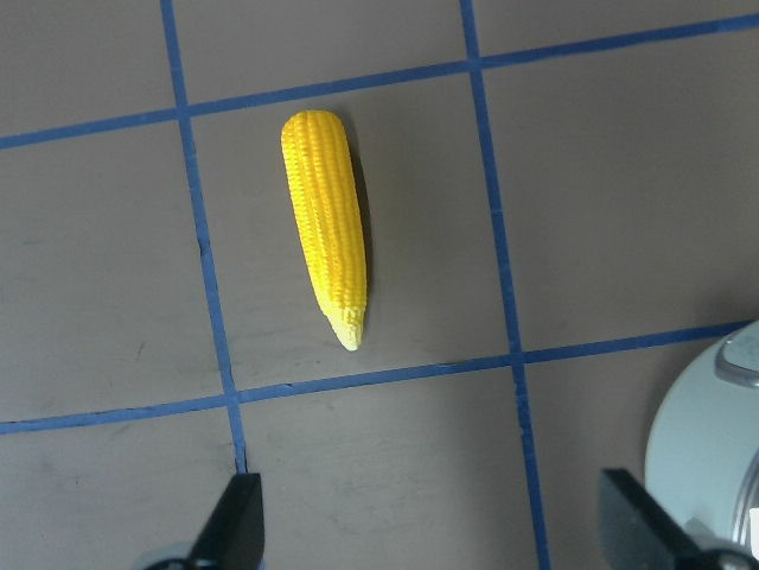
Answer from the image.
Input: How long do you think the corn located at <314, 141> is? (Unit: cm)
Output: around 18.1 cm
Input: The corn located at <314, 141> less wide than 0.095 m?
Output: yes
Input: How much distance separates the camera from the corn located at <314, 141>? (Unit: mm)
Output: around 394 mm
